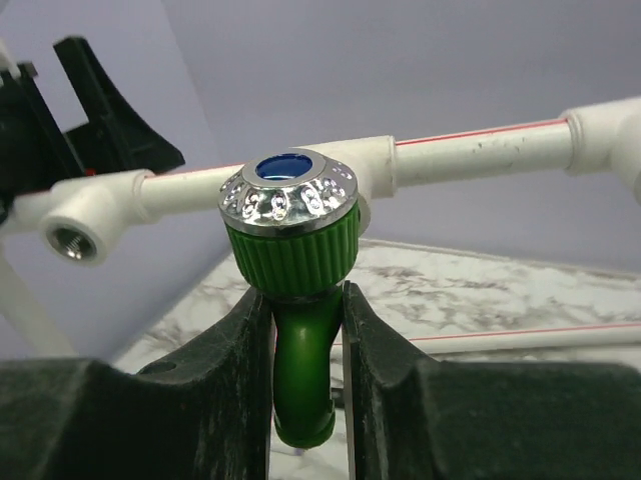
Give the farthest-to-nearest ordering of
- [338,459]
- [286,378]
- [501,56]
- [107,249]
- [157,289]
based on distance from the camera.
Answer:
1. [157,289]
2. [501,56]
3. [338,459]
4. [107,249]
5. [286,378]

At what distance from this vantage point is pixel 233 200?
100mm

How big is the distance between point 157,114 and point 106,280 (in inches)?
13.05

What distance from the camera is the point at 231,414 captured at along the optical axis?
0.245 feet

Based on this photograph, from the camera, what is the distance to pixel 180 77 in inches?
31.40

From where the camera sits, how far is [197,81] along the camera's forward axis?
2.695ft

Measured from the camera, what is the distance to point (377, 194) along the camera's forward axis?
200mm

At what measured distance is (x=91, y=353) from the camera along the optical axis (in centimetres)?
69.1

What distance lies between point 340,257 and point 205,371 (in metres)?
0.05

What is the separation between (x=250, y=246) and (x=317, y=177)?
25 millimetres

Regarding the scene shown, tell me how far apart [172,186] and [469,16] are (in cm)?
50.1

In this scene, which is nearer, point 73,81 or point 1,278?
point 73,81

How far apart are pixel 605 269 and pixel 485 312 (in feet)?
0.72

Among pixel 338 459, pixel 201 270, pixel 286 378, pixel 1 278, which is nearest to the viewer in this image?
pixel 286 378

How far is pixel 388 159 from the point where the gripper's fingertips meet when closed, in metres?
0.08

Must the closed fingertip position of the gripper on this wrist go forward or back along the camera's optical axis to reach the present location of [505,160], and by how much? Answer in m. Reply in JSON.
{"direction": "forward", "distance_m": 0.040}

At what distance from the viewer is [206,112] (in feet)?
2.82

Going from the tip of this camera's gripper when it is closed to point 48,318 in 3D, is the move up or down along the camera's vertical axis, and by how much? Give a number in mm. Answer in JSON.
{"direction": "down", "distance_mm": 45}

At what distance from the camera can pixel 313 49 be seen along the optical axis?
26.04 inches

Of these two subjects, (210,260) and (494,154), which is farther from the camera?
(210,260)

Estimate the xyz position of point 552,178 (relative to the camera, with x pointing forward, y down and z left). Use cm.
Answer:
(60.4, -10.0, -35.5)

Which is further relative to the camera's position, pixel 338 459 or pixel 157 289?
pixel 157 289

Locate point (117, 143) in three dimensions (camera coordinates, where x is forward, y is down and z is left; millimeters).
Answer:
(261, -67, 138)

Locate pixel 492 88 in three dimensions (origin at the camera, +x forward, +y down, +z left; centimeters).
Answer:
(57.0, -22.6, -24.7)

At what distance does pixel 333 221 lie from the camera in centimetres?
9.9

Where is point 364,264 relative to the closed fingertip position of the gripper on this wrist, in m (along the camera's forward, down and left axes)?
(0.623, 0.023, -0.085)

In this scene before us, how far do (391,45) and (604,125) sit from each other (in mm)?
492
